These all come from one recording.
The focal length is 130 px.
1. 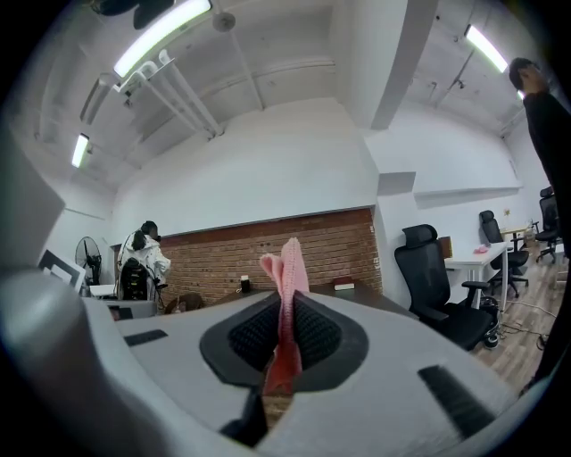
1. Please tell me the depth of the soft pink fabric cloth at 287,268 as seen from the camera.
About 0.111 meters
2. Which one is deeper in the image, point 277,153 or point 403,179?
Point 277,153
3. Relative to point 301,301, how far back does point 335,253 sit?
About 1.130 meters
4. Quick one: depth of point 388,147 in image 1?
About 0.950 meters
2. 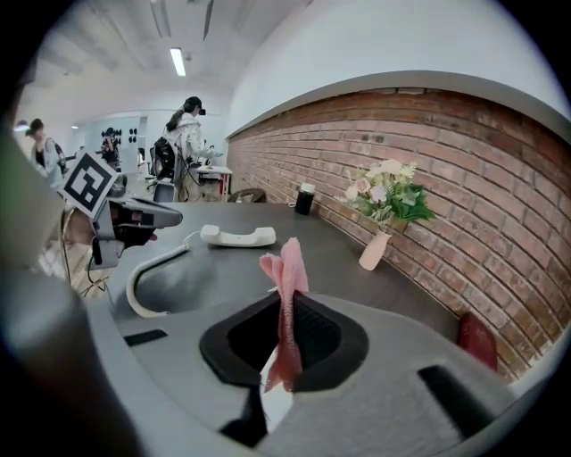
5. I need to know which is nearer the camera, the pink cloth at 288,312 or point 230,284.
The pink cloth at 288,312
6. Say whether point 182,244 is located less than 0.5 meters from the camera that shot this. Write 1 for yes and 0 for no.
1
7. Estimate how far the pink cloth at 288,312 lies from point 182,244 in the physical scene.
About 0.317 meters
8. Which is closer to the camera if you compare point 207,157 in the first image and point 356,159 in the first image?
Point 356,159 in the first image
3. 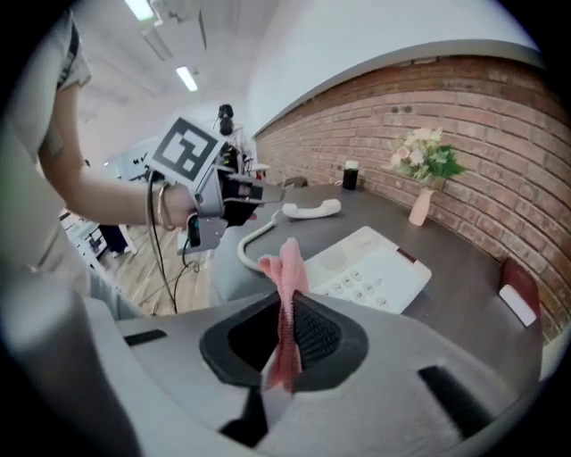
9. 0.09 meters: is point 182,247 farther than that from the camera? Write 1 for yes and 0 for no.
1
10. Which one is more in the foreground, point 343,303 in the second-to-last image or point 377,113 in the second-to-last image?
Point 343,303 in the second-to-last image
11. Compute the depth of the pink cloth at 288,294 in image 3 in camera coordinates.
About 0.100 meters
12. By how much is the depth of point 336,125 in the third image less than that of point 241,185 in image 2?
1.337 meters
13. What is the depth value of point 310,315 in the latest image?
About 0.077 meters
